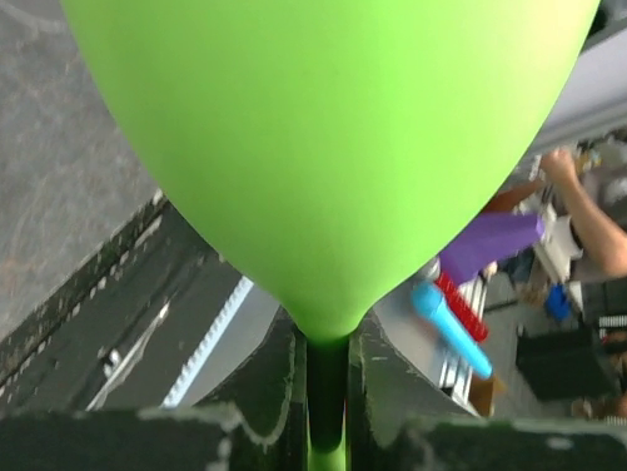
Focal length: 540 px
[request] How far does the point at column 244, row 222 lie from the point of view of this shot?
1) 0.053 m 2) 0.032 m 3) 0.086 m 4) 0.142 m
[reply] 3)
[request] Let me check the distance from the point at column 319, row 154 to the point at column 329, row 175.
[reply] 0.004 m
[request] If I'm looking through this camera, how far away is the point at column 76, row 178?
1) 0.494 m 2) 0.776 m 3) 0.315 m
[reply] 1)
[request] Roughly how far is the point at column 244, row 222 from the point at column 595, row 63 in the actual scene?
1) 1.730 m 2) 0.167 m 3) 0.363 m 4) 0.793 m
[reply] 4)
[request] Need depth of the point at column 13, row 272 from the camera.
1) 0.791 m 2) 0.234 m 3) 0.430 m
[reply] 3)
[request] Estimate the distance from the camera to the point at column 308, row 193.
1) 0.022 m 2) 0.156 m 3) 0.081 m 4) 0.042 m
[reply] 3)
